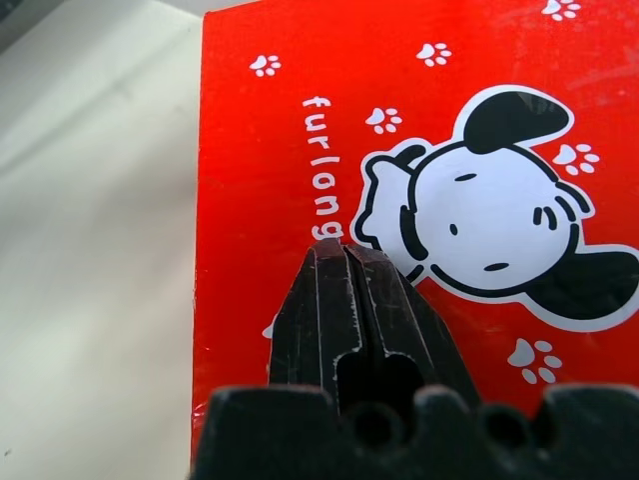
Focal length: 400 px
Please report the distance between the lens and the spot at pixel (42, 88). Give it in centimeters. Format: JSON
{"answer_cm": 27.1}

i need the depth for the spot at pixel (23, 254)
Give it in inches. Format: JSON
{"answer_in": 8.4}

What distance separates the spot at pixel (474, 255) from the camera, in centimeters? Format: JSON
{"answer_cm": 10.6}

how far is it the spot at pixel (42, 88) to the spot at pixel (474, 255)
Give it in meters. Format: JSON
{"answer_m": 0.305}

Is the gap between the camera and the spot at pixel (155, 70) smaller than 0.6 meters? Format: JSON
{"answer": true}

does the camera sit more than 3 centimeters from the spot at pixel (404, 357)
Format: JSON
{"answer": true}

